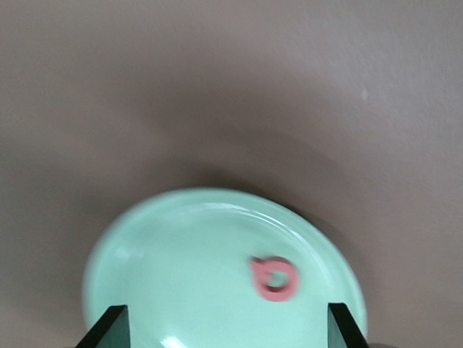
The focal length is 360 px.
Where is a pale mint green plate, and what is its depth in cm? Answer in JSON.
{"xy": [213, 342], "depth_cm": 28.2}
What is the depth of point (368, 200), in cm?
24.0
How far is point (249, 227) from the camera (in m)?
0.253
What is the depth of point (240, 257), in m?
0.260
